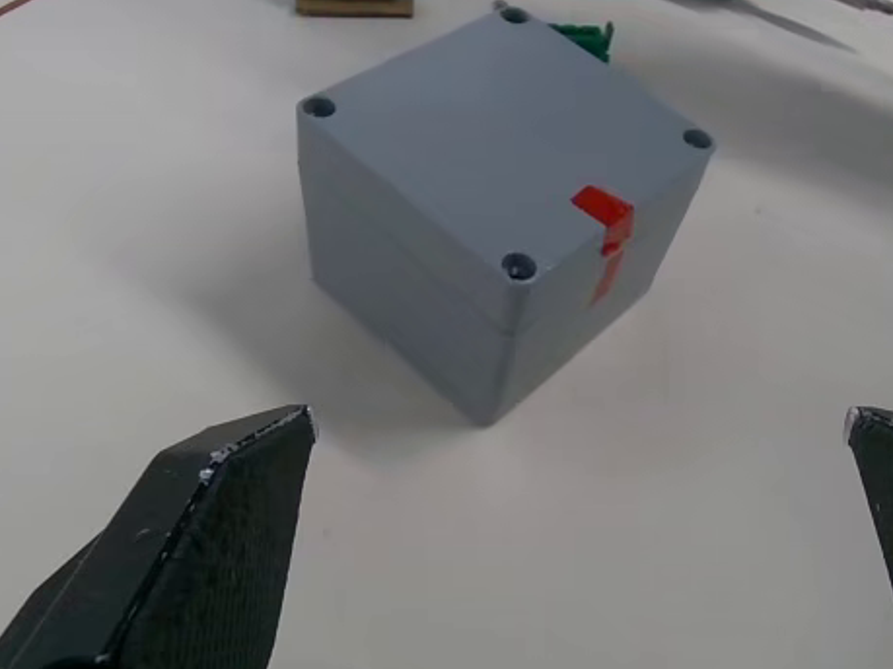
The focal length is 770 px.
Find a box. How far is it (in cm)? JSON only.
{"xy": [499, 187], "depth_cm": 17.3}
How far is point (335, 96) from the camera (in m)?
0.178
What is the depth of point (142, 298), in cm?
21.3
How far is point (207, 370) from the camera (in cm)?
20.4
